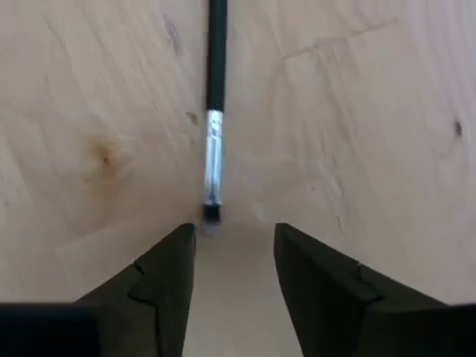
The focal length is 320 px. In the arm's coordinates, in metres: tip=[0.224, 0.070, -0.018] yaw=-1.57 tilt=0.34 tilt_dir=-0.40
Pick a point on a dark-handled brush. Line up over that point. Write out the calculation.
Dark-handled brush: pixel (213, 118)
Going straight down, the gripper lands at: (232, 235)
Error right in the picture ≈ -0.008 m
Error up in the picture ≈ 0.038 m
Picture right, in the arm's axes = (cos(yaw), sin(yaw)) = (cos(-1.57), sin(-1.57)) = (0.001, -1.000)
Picture up, in the arm's axes = (-sin(yaw), cos(yaw)) = (1.000, 0.001)
Move = error right × picture right + error up × picture up = -0.008 × (0.001, -1.000) + 0.038 × (1.000, 0.001) = (0.038, 0.008) m
Goal = tip + move = (0.224, 0.070) + (0.038, 0.008) = (0.262, 0.078) m
Length of the move = √(0.038² + 0.008²) = 0.039 m
Lined up to begin with (within 0.02 m)? 0.039 ≥ 0.02, so no
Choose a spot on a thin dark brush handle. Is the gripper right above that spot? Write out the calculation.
Thin dark brush handle: pixel (215, 28)
Going straight down, the gripper lands at: (232, 235)
Error right in the picture ≈ -0.007 m
Error up in the picture ≈ 0.065 m
Picture right, in the arm's axes = (cos(yaw), sin(yaw)) = (cos(-1.57), sin(-1.57)) = (0.001, -1.000)
Picture up, in the arm's axes = (-sin(yaw), cos(yaw)) = (1.000, 0.001)
Move = error right × picture right + error up × picture up = -0.007 × (0.001, -1.000) + 0.065 × (1.000, 0.001) = (0.065, 0.007) m
Goal = tip + move = (0.224, 0.070) + (0.065, 0.007) = (0.289, 0.077) m
Length of the move = √(0.065² + 0.007²) = 0.065 m
Lined up (within 0.02 m)? 0.065 ≥ 0.02, so no
